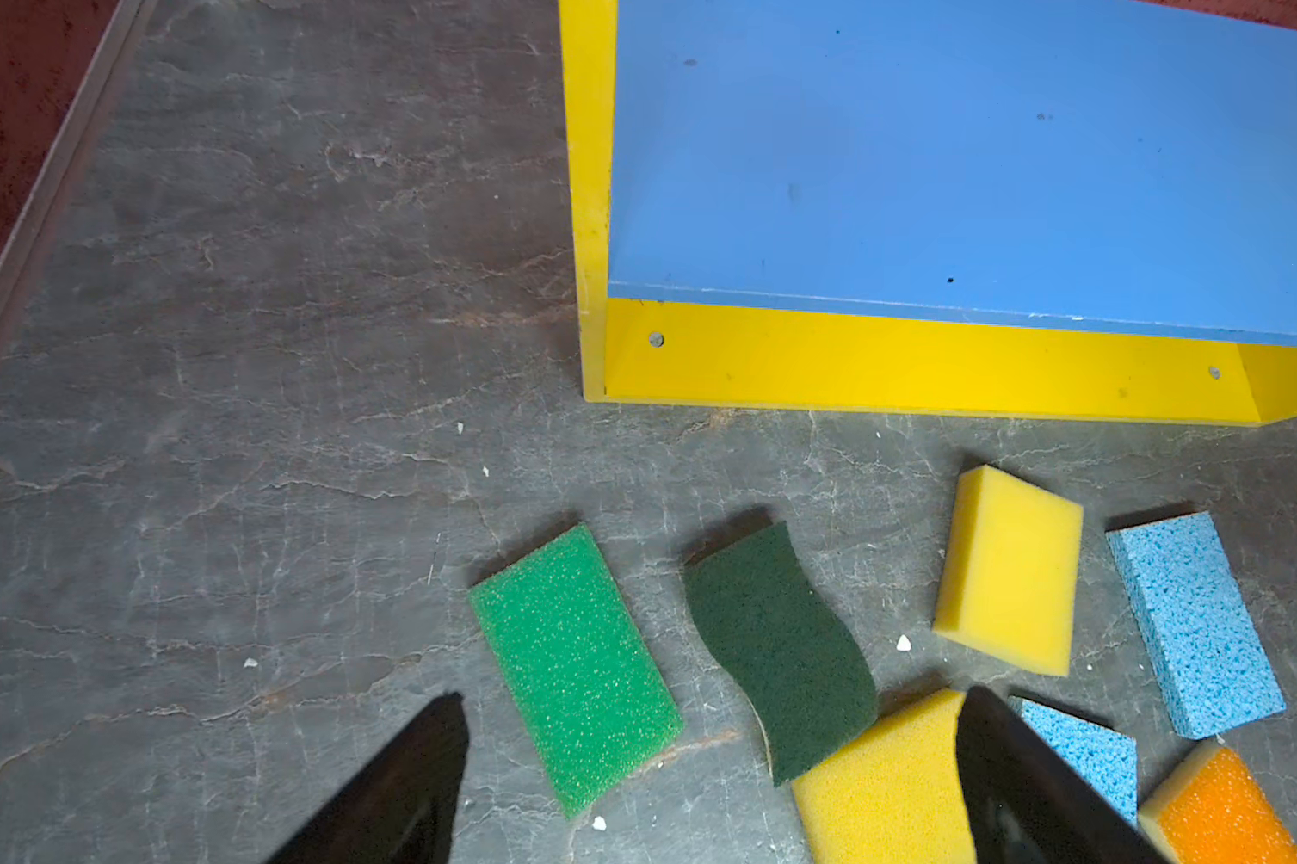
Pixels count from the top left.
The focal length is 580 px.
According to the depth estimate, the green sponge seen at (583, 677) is 29 cm from the camera.
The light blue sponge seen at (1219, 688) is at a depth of 37 cm.
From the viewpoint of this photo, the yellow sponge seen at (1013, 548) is 35 cm away.
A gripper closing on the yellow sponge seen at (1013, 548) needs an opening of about 8 cm.
